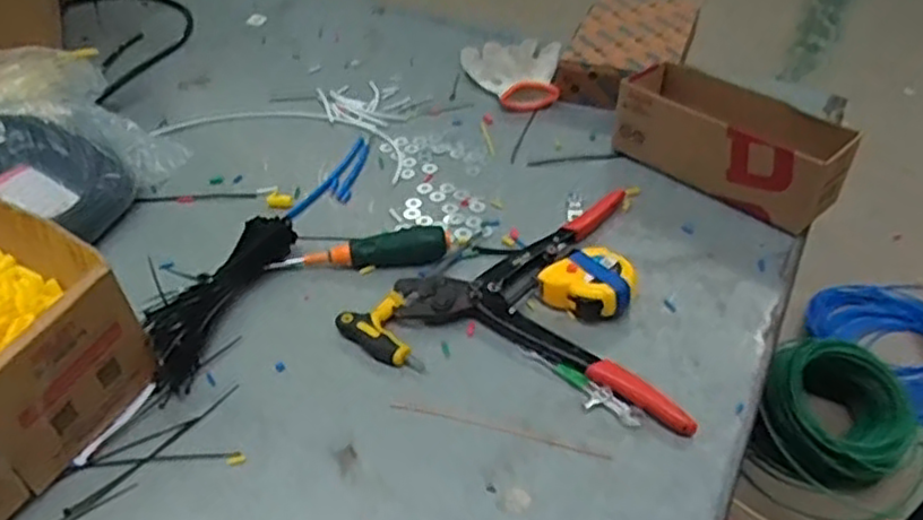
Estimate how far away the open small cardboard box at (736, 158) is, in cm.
79.7
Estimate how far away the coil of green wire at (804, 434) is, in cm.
104.3
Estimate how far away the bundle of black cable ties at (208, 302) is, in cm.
66.8
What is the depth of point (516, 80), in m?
0.95
